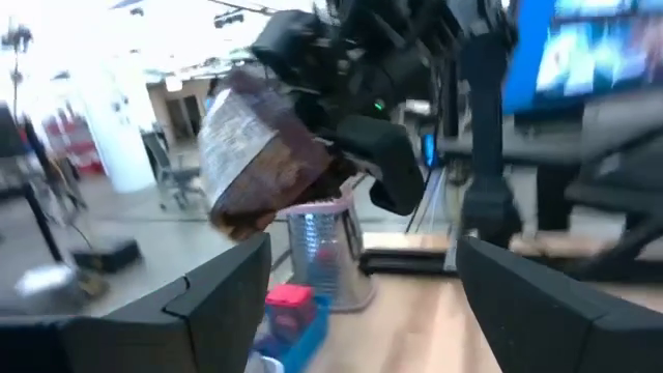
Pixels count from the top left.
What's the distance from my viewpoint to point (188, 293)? About 67mm from the camera.
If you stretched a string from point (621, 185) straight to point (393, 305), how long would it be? That's roughly 533mm.
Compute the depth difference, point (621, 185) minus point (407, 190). By about 475mm.
